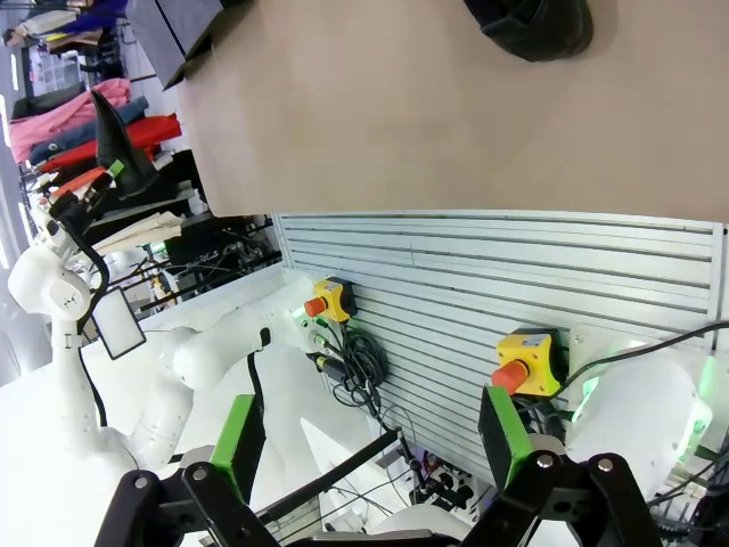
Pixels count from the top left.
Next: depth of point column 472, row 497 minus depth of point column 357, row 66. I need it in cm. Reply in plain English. Point column 472, row 497 sits 39.2 cm further back.
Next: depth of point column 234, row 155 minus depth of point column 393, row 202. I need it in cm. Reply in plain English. Point column 234, row 155 sits 31.0 cm further back.
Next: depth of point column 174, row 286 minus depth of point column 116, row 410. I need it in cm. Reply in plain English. Point column 174, row 286 sits 204.4 cm further back.
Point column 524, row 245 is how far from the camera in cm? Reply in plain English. I'd estimate 51.9 cm.
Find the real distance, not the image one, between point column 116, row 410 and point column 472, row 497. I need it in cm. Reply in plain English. I get 110.1 cm.
